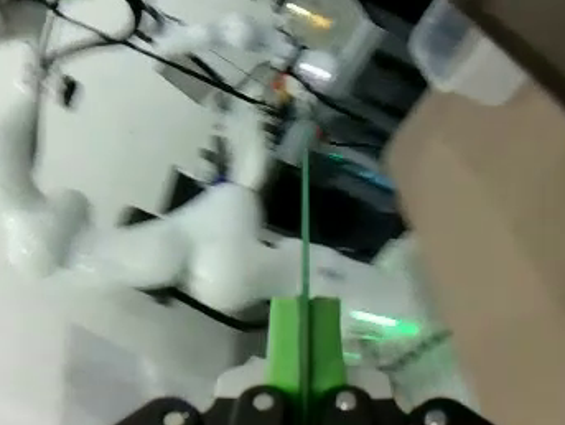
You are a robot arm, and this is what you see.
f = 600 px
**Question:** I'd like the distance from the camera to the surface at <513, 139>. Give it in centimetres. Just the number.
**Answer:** 73.4

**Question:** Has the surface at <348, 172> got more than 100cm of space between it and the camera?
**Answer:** yes

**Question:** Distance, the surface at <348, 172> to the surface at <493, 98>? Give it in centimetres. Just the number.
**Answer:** 147.1

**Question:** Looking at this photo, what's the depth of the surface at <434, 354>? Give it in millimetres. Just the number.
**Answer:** 921

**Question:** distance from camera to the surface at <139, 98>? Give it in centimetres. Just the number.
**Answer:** 329.3

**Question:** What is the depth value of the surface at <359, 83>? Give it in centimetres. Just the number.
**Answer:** 244.7

